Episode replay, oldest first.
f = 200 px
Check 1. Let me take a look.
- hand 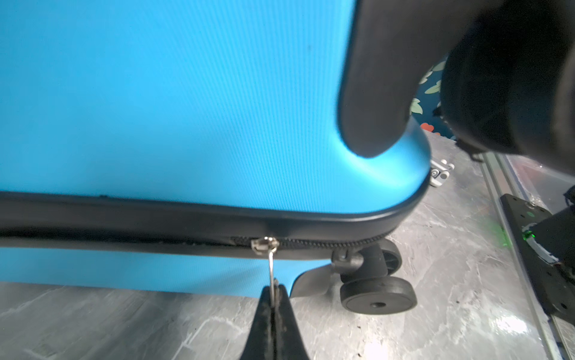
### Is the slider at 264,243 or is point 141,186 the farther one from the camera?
the slider at 264,243

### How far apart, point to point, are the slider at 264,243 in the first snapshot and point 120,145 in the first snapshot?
0.066 m

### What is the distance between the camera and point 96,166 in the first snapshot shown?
0.068 m

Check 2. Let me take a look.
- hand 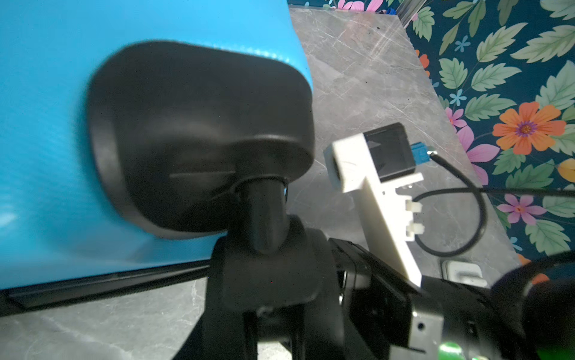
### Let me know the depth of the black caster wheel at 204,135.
0.051 m

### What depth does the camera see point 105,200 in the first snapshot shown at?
0.077 m

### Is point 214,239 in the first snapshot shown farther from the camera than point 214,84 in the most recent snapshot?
yep

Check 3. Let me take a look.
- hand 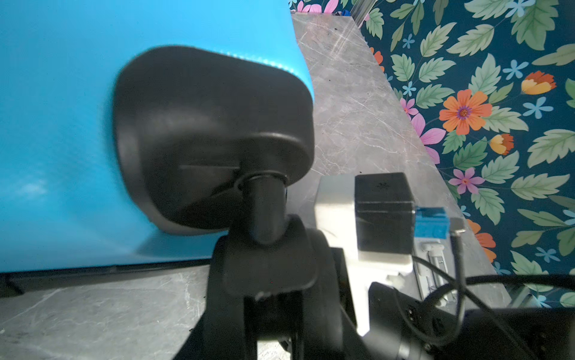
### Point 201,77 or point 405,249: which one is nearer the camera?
point 201,77

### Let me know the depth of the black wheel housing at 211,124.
0.059 m

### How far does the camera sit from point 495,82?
0.365 m

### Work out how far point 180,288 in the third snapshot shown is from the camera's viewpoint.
0.241 m

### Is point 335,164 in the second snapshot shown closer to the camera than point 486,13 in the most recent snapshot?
yep

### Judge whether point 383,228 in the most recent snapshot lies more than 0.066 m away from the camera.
yep

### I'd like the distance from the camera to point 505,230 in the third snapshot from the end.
0.315 m

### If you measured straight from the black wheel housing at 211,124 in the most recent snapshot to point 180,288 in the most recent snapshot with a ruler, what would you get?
0.248 m

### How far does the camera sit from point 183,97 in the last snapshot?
0.058 m

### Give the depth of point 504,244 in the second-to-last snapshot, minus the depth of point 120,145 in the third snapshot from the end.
0.304 m

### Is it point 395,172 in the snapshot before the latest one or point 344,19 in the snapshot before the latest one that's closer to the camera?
point 395,172 in the snapshot before the latest one

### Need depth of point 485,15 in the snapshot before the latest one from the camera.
0.376 m

